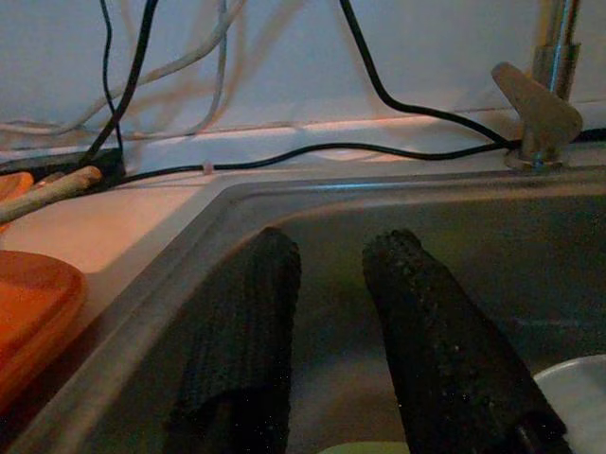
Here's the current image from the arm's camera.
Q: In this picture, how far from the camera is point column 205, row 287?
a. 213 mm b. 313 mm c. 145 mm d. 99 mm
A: a.
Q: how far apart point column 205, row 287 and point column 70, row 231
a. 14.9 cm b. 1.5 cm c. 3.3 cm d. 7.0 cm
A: a.
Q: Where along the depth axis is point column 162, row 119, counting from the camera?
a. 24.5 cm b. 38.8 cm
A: b.
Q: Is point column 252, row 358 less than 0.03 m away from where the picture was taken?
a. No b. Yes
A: a.
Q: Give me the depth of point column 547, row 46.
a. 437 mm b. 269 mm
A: b.
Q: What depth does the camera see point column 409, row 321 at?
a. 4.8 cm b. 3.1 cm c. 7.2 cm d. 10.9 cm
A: c.
